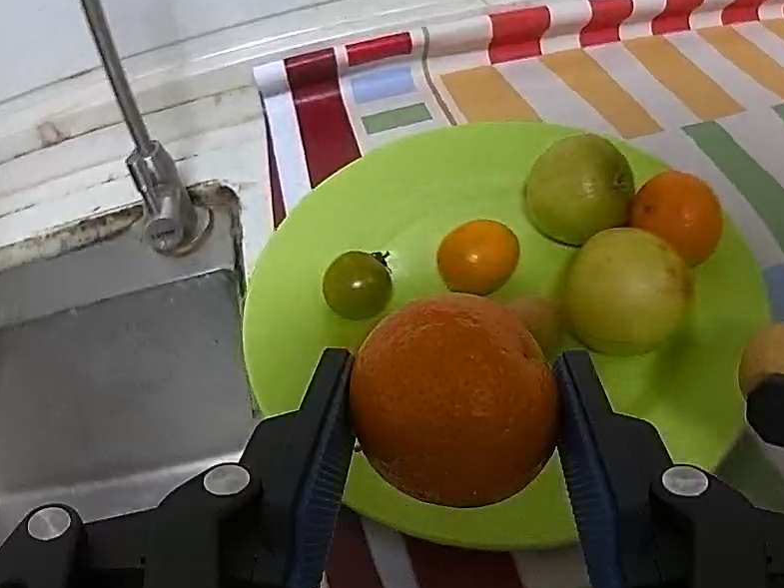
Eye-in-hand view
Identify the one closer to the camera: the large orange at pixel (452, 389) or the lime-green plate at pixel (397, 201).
The large orange

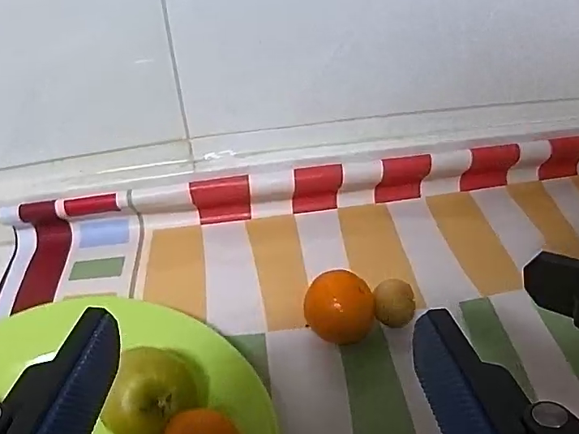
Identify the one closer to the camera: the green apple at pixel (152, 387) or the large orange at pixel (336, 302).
The green apple

